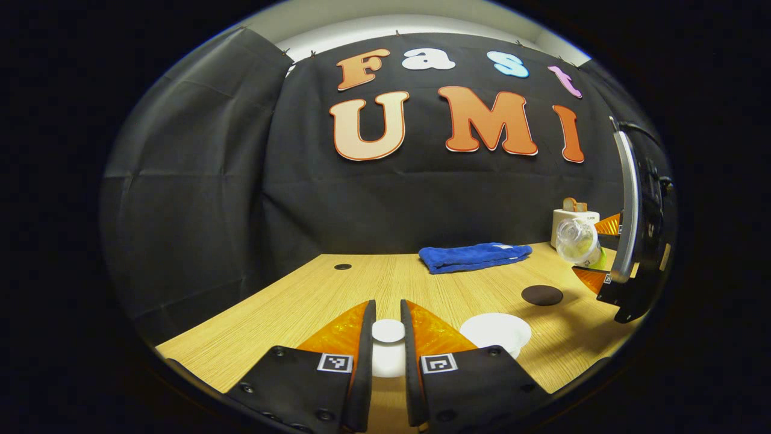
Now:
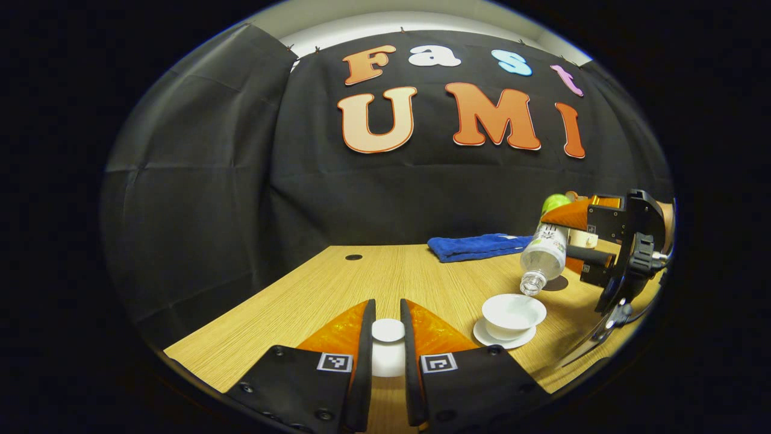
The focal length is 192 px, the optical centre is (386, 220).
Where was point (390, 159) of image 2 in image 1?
[381, 167]
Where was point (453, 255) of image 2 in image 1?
[444, 267]
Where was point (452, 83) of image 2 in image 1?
[446, 87]
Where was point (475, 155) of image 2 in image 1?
[469, 161]
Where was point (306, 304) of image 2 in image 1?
[288, 314]
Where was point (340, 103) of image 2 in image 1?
[332, 109]
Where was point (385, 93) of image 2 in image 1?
[377, 98]
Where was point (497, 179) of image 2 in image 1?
[492, 187]
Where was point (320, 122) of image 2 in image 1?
[312, 128]
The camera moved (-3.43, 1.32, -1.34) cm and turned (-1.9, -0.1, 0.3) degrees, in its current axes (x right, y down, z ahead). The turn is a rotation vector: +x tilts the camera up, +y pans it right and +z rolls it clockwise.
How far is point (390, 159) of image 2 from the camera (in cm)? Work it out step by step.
In image 1: (381, 167)
Lens distortion: too large to triangulate
Depth ≈ 69.8 cm
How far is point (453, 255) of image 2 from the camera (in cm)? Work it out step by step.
In image 1: (444, 267)
Lens distortion: too large to triangulate
Depth ≈ 55.5 cm
